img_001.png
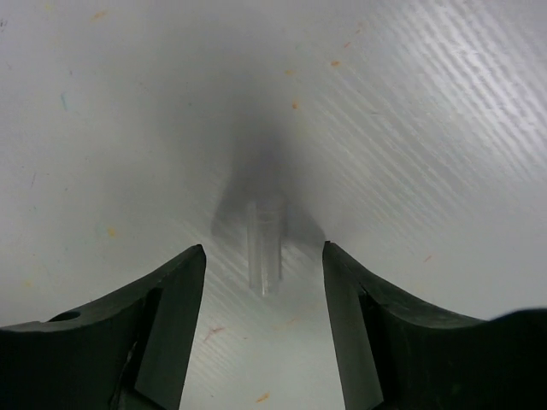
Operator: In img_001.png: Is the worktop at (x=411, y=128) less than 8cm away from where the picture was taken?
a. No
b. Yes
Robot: a
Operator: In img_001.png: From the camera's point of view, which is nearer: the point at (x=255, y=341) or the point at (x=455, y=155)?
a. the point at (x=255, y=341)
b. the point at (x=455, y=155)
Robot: b
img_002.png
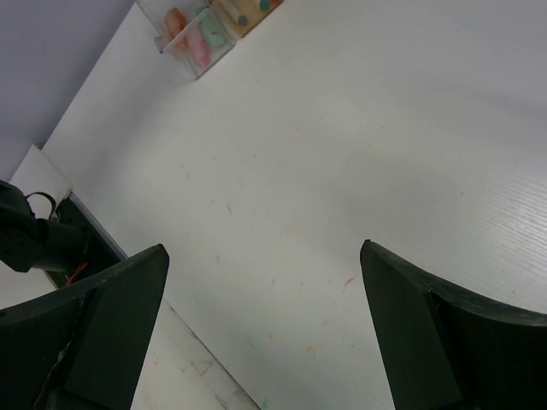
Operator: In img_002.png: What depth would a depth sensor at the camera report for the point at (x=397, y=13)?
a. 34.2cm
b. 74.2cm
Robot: a
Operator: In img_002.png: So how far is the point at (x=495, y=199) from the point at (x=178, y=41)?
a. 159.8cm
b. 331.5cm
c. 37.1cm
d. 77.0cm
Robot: c
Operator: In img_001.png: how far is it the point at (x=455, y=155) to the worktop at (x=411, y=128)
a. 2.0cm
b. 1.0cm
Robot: a
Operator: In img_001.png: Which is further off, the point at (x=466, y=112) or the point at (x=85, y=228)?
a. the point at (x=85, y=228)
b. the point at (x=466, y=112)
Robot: a
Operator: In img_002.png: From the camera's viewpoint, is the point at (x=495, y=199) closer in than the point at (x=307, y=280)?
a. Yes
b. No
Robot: a
